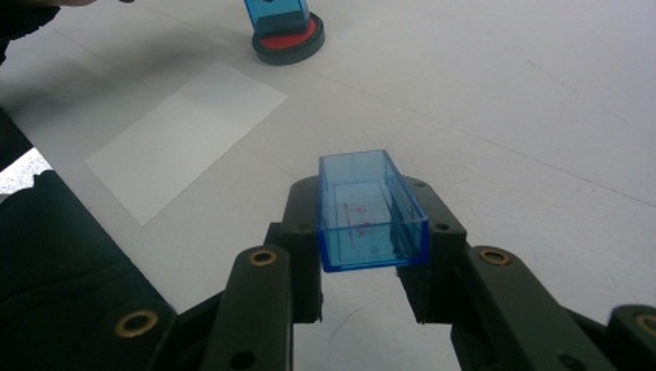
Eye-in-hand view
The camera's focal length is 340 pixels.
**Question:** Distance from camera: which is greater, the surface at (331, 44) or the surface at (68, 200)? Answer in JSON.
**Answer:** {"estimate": "surface at (331, 44)"}

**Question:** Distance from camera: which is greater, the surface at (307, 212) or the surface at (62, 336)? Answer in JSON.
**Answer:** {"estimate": "surface at (62, 336)"}

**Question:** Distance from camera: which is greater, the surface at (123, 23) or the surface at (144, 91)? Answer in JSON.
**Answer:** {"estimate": "surface at (123, 23)"}

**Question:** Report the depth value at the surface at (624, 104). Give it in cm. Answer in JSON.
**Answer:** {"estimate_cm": 21.4}

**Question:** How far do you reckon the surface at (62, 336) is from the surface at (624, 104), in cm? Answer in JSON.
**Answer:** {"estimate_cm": 37.3}

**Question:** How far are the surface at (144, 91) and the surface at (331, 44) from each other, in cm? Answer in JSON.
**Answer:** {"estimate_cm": 18.5}

